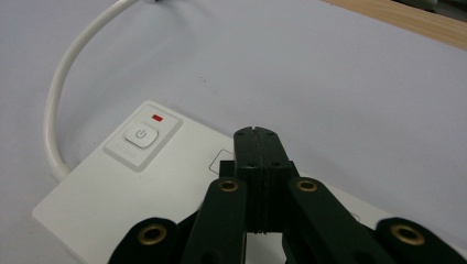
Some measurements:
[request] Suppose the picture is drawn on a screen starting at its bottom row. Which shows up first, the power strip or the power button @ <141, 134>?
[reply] The power strip.
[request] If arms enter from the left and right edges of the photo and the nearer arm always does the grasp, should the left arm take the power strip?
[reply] Yes.
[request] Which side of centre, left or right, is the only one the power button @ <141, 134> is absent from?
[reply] Right.
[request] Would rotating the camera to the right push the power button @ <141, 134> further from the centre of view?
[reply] Yes.
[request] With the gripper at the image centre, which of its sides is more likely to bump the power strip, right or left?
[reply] Left.
